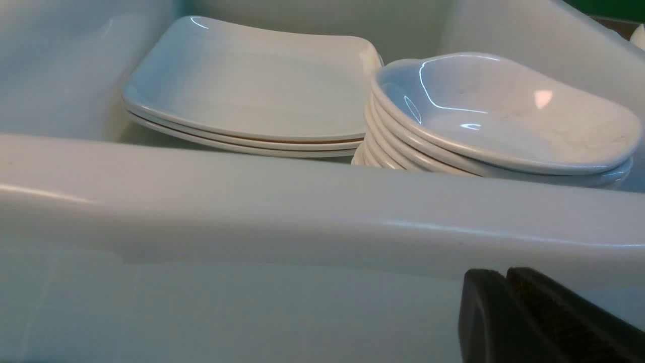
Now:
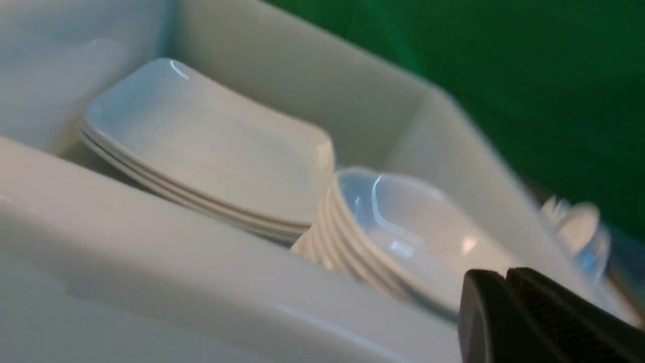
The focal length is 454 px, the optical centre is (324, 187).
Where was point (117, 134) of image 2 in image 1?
[161, 104]
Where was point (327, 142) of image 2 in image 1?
[369, 46]
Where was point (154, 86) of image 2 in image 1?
[182, 47]
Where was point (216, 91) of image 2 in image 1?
[242, 32]
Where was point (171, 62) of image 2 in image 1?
[192, 19]
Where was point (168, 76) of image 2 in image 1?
[193, 33]
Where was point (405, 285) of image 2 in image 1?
[476, 162]
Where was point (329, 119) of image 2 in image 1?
[364, 22]
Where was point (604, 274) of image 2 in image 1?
out of view
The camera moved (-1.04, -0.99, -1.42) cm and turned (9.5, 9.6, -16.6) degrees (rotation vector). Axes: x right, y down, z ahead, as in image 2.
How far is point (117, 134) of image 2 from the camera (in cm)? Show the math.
In image 1: (161, 104)
Lens distortion: small
Corrected for the turn = (161, 104) rotated by (-9.5, -9.6, 16.6) degrees = (97, 120)
Disparity in x = 97 - 117 = -20 px
Pixels from centre = 97 - 324 = -227 px
Depth = (focal length × move right - pixels from centre × move ahead) / disparity = (454 × (-1.04) - (-227) × (-1.42)) / (-20) = (-472.16 - 322.34) / (-20) = -794.5 / (-20) = 39.7 cm
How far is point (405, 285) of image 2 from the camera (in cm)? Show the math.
In image 1: (476, 162)
Lens distortion: small
Corrected for the turn = (476, 162) rotated by (-9.5, -9.6, 16.6) degrees = (387, 269)
Disparity in x = 387 - 405 = -18 px
Pixels from centre = 387 - 324 = 63 px
Depth = (focal length × move right - pixels from centre × move ahead) / disparity = (454 × (-1.04) - 63 × (-1.42)) / (-18) = (-472.16 - (-89.46)) / (-18) = -382.7 / (-18) = 21.3 cm
